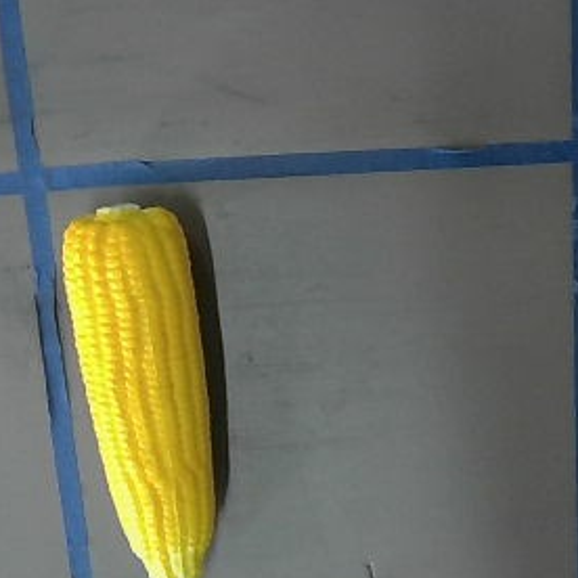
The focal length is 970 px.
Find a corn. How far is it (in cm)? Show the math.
Position in the image: (126, 260)
Edges: (93, 417), (209, 398)
Size in the image = √((209 − 93)² + (417 − 398)²) = 118 px
Actual size ≈ 4.8 cm
Depth = focal length × actual size / size in the image = 970 × 4.8 / 118 = 39.5 cm
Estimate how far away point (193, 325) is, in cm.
41.1
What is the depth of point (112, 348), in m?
0.394
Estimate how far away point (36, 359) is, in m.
0.442
